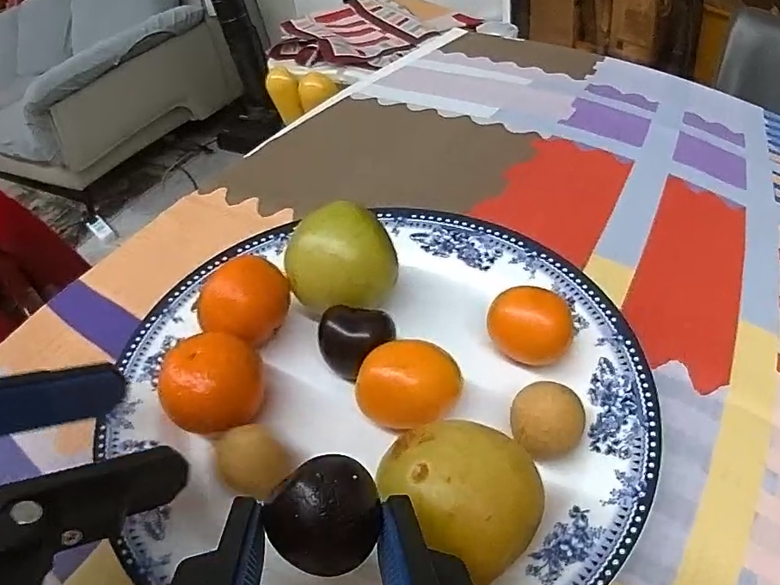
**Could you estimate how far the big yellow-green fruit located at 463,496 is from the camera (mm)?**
127

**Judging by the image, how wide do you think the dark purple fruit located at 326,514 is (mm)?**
27

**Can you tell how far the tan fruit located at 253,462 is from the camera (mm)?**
166

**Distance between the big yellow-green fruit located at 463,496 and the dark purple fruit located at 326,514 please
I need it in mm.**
40

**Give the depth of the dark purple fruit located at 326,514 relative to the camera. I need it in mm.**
107

